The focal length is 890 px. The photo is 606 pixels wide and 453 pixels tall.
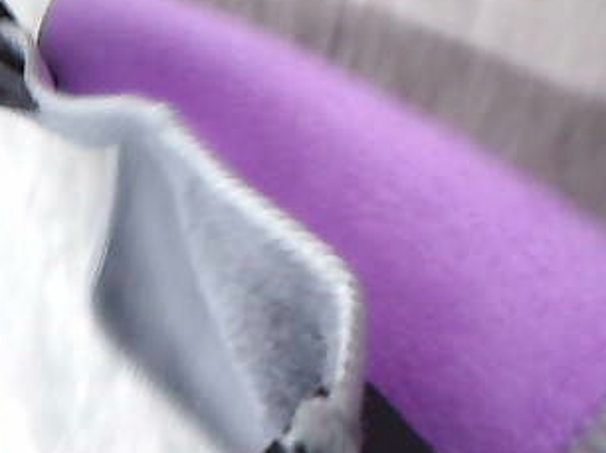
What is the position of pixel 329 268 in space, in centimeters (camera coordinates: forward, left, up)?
(13.3, -0.4, -0.6)

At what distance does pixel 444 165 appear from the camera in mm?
169

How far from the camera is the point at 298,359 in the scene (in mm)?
146

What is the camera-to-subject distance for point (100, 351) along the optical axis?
0.385 metres

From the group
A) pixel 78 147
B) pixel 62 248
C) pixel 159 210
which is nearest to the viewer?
pixel 159 210

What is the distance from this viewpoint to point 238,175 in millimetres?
201

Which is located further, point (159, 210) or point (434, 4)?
point (159, 210)

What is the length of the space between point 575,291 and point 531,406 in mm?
21

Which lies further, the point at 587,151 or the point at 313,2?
the point at 313,2

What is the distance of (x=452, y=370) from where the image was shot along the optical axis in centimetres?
13.8

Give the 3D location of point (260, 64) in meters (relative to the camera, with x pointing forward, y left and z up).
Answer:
(0.217, 0.010, 0.039)

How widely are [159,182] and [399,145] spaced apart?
127mm

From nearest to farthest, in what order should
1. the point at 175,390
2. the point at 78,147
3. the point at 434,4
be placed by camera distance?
the point at 434,4, the point at 175,390, the point at 78,147

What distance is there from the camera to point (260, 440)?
10.01 inches

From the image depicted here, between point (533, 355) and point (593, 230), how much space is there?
0.094ft

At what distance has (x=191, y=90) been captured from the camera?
8.95 inches

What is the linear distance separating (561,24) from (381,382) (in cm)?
6.8

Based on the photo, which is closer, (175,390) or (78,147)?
(175,390)

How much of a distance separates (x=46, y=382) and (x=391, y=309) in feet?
1.148

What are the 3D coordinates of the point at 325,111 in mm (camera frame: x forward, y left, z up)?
(194, -5, 25)

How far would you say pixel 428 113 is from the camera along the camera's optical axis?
0.603ft

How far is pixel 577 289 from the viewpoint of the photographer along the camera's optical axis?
0.136 m

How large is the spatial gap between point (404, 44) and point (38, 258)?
0.305m
